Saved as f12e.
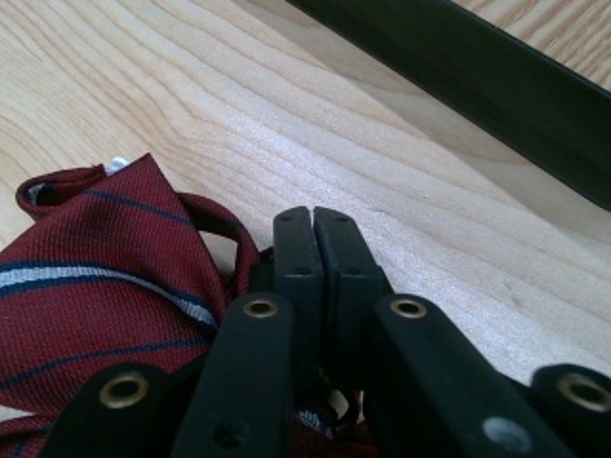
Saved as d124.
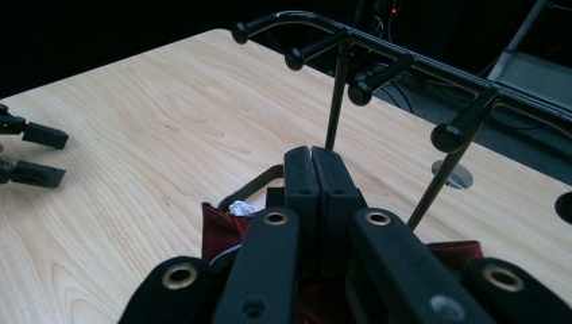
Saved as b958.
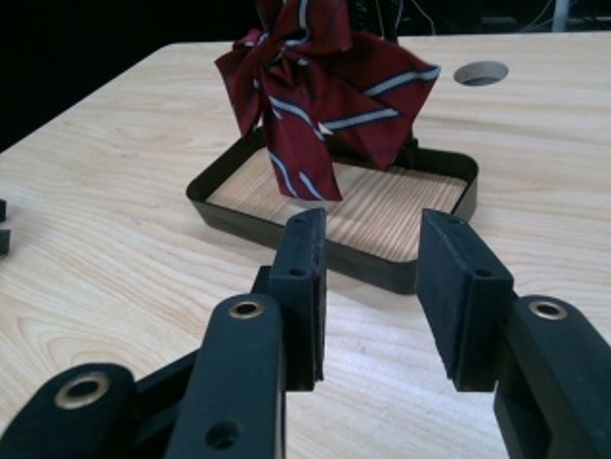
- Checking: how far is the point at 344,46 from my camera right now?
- Its depth is about 0.185 metres.
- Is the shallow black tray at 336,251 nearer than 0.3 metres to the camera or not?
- yes
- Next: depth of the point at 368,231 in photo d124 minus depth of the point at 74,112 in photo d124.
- Approximately -0.350 metres.
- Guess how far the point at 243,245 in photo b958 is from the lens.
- Its depth is about 0.304 metres.
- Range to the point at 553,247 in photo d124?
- Depth: 0.297 metres.
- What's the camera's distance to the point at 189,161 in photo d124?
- The camera is 0.359 metres from the point at 189,161 in photo d124.
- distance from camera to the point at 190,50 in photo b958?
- It's about 0.658 metres away.
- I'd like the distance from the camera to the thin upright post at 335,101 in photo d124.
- Maybe 0.224 metres.
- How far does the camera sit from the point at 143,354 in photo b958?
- Roughly 0.262 metres from the viewpoint.
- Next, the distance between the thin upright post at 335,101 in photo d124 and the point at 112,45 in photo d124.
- 0.961 metres or so.
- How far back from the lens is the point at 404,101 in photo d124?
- The point at 404,101 in photo d124 sits about 1.605 metres away.
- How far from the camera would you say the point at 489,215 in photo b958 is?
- Roughly 0.257 metres from the viewpoint.
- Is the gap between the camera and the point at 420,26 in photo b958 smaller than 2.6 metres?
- yes
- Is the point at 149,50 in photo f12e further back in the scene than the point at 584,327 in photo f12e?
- yes
